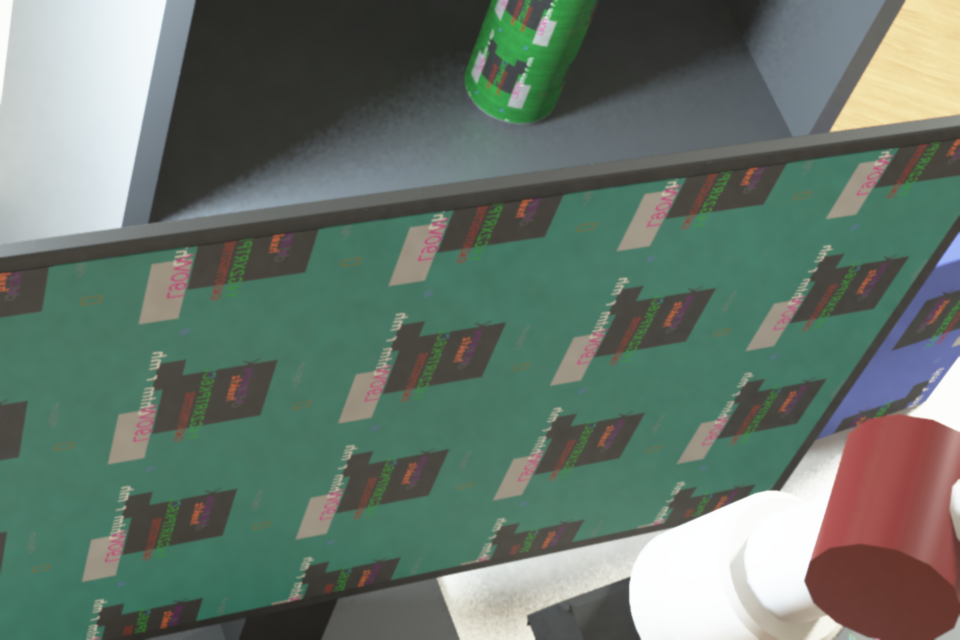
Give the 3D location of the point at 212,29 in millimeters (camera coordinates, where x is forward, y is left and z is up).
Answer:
(1202, 145, 158)

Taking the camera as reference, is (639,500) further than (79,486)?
Yes

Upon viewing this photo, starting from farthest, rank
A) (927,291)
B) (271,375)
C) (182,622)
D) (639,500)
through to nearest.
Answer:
(927,291) → (639,500) → (182,622) → (271,375)

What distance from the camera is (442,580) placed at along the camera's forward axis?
4.411 feet

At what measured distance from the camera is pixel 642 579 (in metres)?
0.935

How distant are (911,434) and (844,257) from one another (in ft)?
0.885

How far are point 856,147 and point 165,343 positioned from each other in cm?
32.6

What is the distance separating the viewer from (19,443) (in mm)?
969

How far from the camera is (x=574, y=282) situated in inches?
40.24

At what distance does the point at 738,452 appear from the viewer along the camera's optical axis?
1.249 meters

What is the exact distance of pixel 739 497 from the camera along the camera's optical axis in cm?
130.5

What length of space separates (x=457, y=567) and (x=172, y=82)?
1.179 feet

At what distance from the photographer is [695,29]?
51.01 inches

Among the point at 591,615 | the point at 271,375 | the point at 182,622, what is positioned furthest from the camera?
the point at 182,622

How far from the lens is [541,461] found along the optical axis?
3.836ft

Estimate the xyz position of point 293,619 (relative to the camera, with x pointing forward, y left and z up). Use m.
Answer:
(1.252, 0.106, -0.170)

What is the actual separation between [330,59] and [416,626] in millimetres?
342

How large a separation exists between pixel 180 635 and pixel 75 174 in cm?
27.6

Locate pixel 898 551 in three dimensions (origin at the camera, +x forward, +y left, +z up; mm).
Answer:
(801, -152, -84)

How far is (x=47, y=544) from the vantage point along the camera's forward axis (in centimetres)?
105.5

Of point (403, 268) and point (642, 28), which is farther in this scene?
point (642, 28)

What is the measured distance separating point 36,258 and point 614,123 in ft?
1.504

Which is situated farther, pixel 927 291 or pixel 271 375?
pixel 927 291
